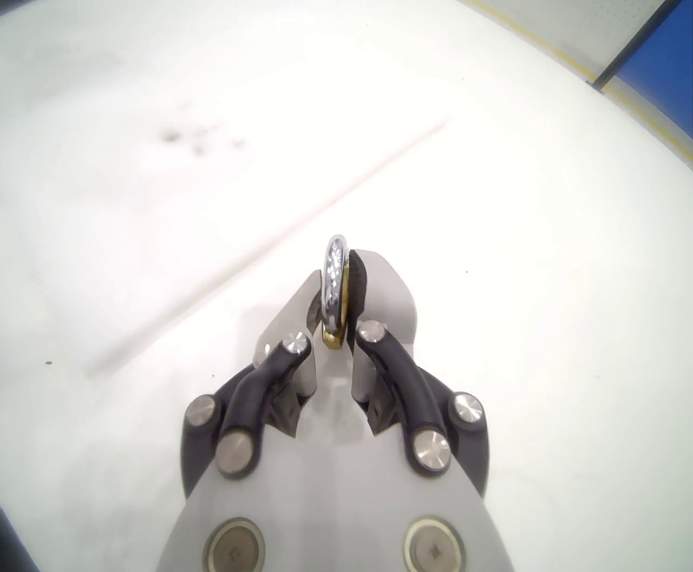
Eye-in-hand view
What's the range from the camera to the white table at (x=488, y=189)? ~0.204 meters
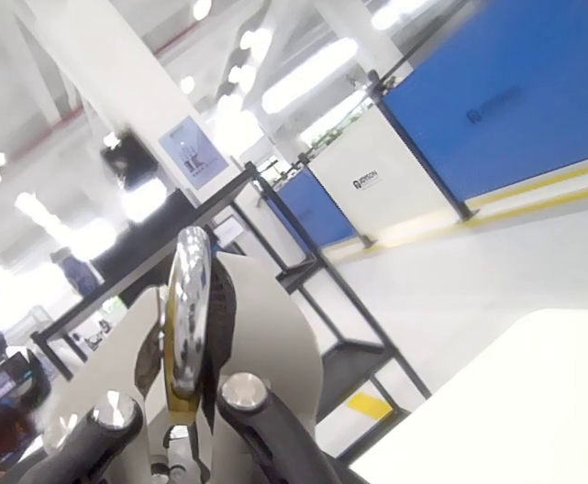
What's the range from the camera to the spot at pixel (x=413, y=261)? ~3.443 meters
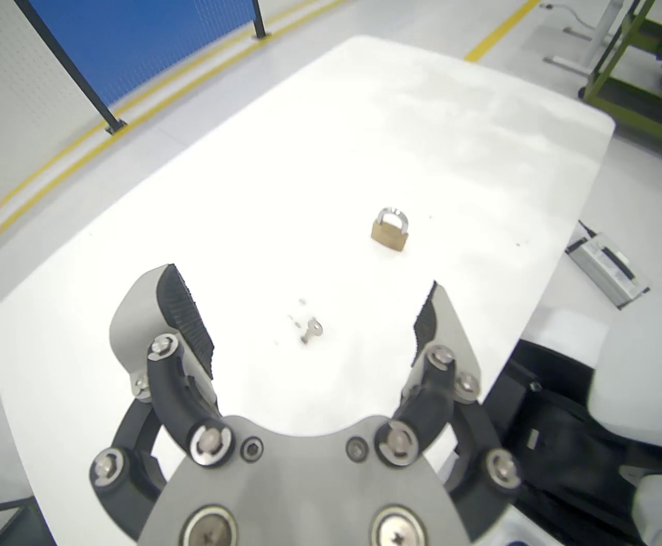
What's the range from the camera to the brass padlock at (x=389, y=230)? ~0.301 meters
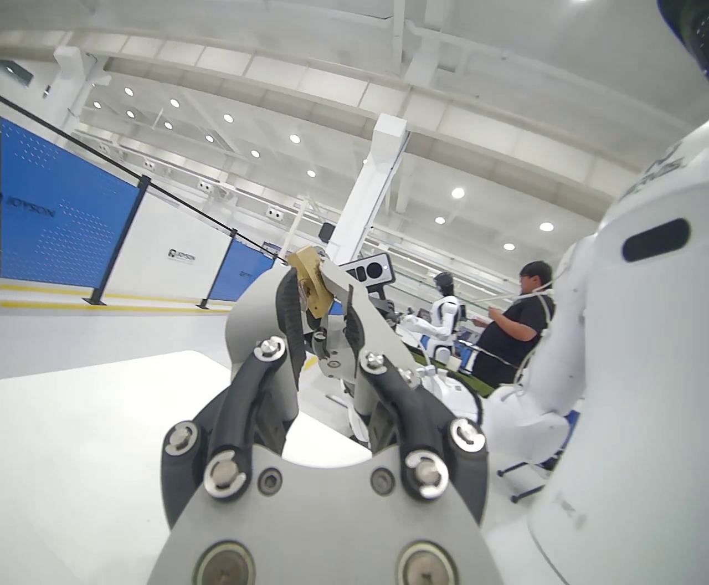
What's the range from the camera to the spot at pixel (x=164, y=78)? ~5.814 meters
